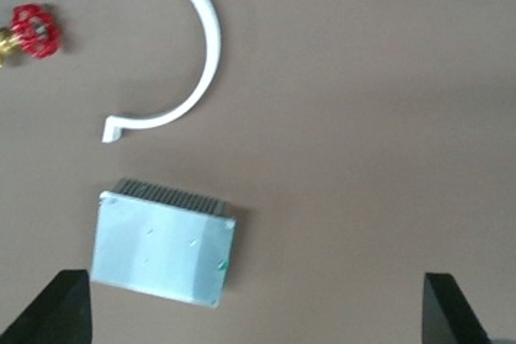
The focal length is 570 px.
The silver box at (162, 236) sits 21 inches from the camera.
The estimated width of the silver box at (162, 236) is 5 inches.
